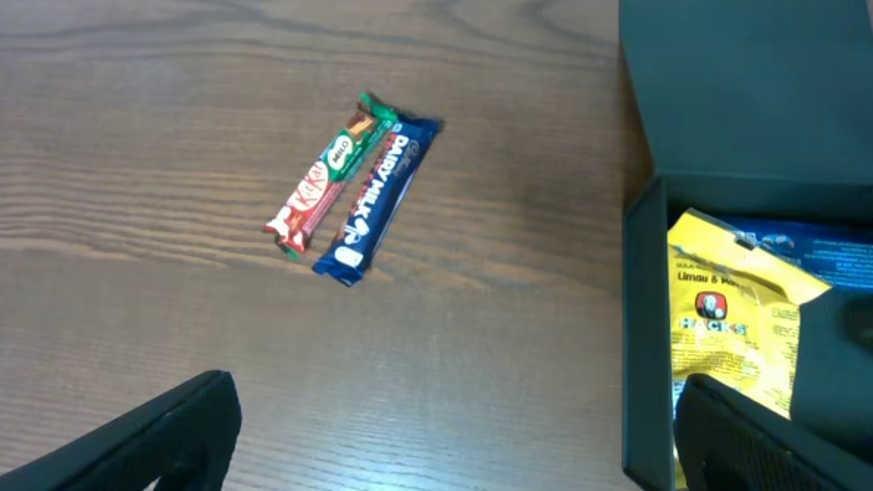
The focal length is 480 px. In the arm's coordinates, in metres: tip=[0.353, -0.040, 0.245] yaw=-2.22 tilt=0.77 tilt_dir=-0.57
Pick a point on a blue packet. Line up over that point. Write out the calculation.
Blue packet: at (857, 259)
Where the gripper would land: (475, 388)
Error right in the image ≈ 0.244 m
Error up in the image ≈ 0.079 m
Image right, in the arm's axes = (cos(yaw), sin(yaw)) = (cos(-2.22), sin(-2.22)) = (-0.605, -0.797)
Image up, in the arm's axes = (-sin(yaw), cos(yaw)) = (0.797, -0.605)
Move = error right × image right + error up × image up = 0.244 × (-0.605, -0.797) + 0.079 × (0.797, -0.605) = (-0.085, -0.242) m
Target = tip + move = (0.353, -0.040) + (-0.085, -0.242) = (0.268, -0.282) m
Distance to move = √((-0.085)² + (-0.242)²) = 0.256 m
Lined up to begin with (within 0.02 m)? 0.256 ≥ 0.02, so no
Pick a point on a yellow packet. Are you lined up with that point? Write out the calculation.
Yellow packet: at (739, 290)
Where the gripper would land: (475, 388)
Error right in the image ≈ 0.164 m
Error up in the image ≈ 0.058 m
Image right, in the arm's axes = (cos(yaw), sin(yaw)) = (cos(-2.22), sin(-2.22)) = (-0.605, -0.797)
Image up, in the arm's axes = (-sin(yaw), cos(yaw)) = (0.797, -0.605)
Move = error right × image right + error up × image up = 0.164 × (-0.605, -0.797) + 0.058 × (0.797, -0.605) = (-0.053, -0.166) m
Target = tip + move = (0.353, -0.040) + (-0.053, -0.166) = (0.300, -0.206) m
Distance to move = √((-0.053)² + (-0.166)²) = 0.174 m
Lined up (within 0.02 m)? 0.174 ≥ 0.02, so no
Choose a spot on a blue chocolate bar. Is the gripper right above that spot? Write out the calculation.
Blue chocolate bar: at (349, 256)
Where the gripper would land: (475, 388)
Error right in the image ≈ -0.092 m
Error up in the image ≈ 0.091 m
Image right, in the arm's axes = (cos(yaw), sin(yaw)) = (cos(-2.22), sin(-2.22)) = (-0.605, -0.797)
Image up, in the arm's axes = (-sin(yaw), cos(yaw)) = (0.797, -0.605)
Move = error right × image right + error up × image up = -0.092 × (-0.605, -0.797) + 0.091 × (0.797, -0.605) = (0.128, 0.018) m
Target = tip + move = (0.353, -0.040) + (0.128, 0.018) = (0.481, -0.022) m
Distance to move = √(0.128² + 0.018²) = 0.129 m
Lined up (within 0.02 m)? 0.129 ≥ 0.02, so no
